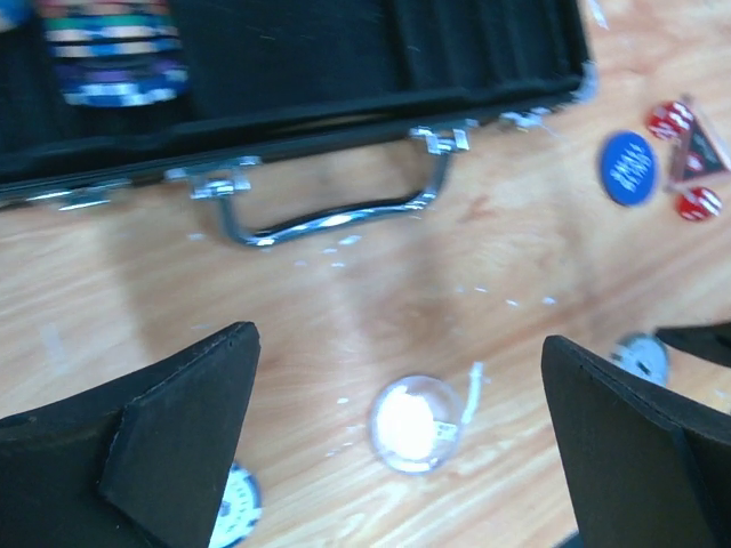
How far are the surface at [322, 504] and the surface at [515, 144] from each other? No need to be exact.
~0.22m
Which would the camera see as farther away: the surface at [313, 203] or the surface at [515, 144]?
the surface at [515, 144]
depth from camera for the surface at [484, 404]
No need to be exact.
~0.27m
What distance is the surface at [351, 273] from the camera at? No need to be exact.
~0.25m
how far between the surface at [507, 154] and the surface at [484, 404]
No need to be exact.
~0.14m
How far into the scene is the surface at [471, 410], counting from the camera? No need to be exact.
~0.26m
How far is the surface at [322, 504] from where the picture was taken? No need to be exact.
~0.24m
What is the Euclidean distance between the surface at [313, 203] and the surface at [351, 273]? No need to be exact.
~0.04m
